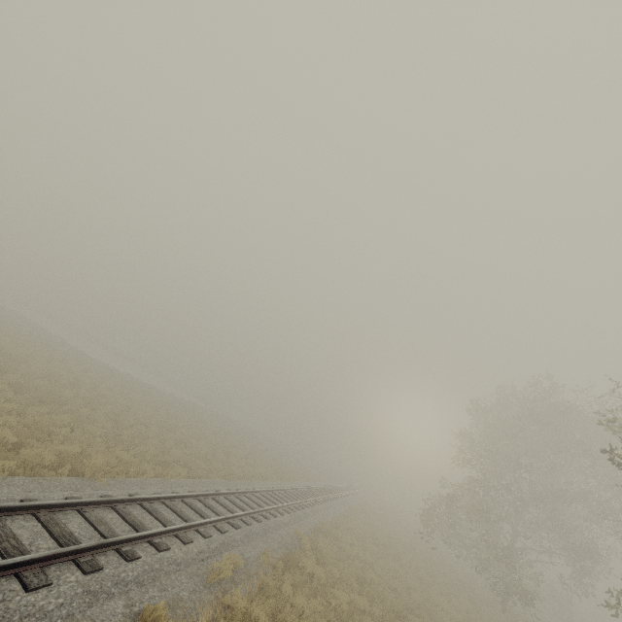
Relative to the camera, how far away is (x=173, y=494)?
35.5 ft

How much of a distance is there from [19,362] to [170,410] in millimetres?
13950

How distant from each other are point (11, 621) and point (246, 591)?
612 cm

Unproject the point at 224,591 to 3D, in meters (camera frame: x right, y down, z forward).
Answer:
(-2.21, 7.22, 8.01)

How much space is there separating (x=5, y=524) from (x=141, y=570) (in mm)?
2797

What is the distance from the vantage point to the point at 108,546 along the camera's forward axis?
6758 millimetres

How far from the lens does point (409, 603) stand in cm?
1398

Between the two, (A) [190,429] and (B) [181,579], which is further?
(A) [190,429]

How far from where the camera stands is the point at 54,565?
571 centimetres

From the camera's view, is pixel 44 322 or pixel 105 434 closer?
pixel 105 434

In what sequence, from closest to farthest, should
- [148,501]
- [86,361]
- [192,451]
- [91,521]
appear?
[91,521], [148,501], [192,451], [86,361]

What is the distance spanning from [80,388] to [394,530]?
3154 centimetres

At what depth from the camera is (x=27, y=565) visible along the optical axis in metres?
5.28

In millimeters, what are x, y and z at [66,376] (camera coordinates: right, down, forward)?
(-16750, 4496, 21312)

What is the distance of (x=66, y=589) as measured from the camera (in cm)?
536

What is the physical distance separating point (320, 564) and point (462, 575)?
2271 cm

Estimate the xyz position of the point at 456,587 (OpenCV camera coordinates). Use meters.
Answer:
(10.44, 19.86, 22.34)

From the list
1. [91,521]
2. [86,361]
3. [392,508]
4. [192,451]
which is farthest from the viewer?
[392,508]

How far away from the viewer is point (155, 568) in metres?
7.14

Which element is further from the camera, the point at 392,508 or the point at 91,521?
the point at 392,508
